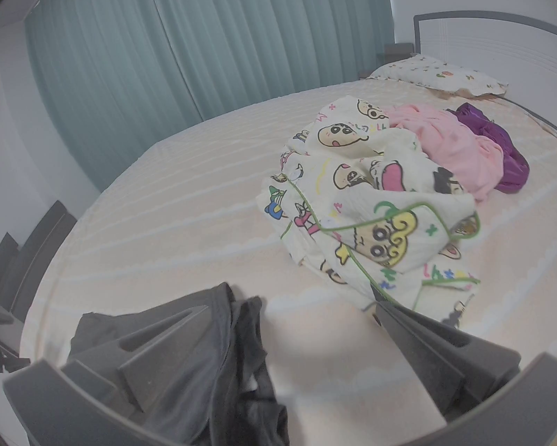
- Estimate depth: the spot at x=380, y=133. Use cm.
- 14.8 cm
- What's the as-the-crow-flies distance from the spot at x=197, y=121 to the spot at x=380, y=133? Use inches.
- 62.2 in
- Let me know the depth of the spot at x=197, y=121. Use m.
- 1.305 m
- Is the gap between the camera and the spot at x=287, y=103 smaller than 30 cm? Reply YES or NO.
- NO
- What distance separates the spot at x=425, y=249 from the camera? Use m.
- 0.095 m
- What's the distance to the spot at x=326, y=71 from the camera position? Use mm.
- 1091 mm
